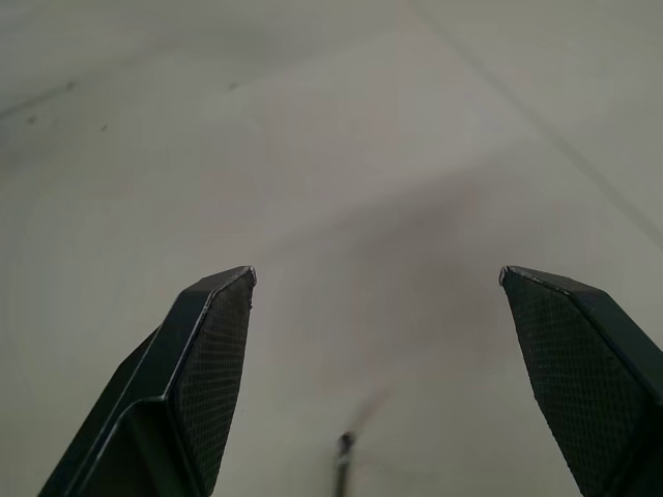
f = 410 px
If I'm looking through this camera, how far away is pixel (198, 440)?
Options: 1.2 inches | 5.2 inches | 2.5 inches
2.5 inches
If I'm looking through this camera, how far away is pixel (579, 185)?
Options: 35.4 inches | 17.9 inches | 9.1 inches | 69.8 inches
9.1 inches
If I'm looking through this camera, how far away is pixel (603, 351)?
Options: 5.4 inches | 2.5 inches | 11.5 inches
2.5 inches
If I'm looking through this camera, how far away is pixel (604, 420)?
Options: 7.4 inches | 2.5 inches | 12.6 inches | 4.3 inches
2.5 inches
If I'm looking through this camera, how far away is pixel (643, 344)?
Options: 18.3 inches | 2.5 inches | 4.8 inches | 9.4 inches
2.5 inches
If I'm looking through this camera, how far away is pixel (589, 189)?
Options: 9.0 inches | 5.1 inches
9.0 inches
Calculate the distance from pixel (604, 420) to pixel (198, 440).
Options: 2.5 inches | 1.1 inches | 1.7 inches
2.5 inches
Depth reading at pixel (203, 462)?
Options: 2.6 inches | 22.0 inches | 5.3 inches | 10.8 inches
2.6 inches
